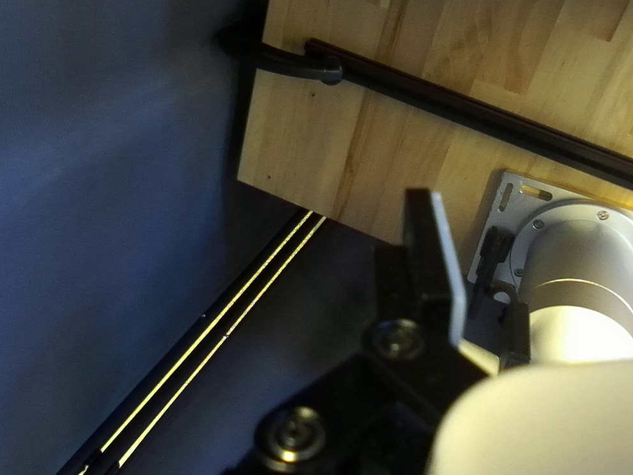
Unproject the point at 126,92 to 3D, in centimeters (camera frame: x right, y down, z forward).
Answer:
(-14.2, -10.9, 51.1)

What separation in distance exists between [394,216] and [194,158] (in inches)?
8.13

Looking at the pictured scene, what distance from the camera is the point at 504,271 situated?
64.2 centimetres

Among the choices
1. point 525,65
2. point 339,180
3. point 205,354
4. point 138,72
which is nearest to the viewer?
point 138,72

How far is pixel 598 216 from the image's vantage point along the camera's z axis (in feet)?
1.85

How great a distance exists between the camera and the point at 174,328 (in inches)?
31.34

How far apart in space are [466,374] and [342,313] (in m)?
0.86

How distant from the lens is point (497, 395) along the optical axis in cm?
7.4

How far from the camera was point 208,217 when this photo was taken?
29.88 inches

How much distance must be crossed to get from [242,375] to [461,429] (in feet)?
2.58

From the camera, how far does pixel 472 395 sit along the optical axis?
7.6 centimetres

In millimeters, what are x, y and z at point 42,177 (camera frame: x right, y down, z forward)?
(-184, -40, 462)

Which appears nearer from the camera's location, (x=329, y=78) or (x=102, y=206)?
(x=102, y=206)

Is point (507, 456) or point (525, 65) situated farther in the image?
point (525, 65)

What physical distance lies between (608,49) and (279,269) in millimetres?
567

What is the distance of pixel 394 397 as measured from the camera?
0.308ft

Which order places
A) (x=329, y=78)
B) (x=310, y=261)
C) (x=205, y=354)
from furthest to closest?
(x=310, y=261) > (x=205, y=354) > (x=329, y=78)

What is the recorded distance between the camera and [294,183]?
0.70 m

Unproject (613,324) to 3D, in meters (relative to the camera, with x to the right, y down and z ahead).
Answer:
(0.198, 0.058, 0.443)

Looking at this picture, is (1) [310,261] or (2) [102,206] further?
(1) [310,261]

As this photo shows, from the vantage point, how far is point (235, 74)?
672mm

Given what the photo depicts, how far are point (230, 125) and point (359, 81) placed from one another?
0.555 feet

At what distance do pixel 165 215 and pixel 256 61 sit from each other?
0.561ft
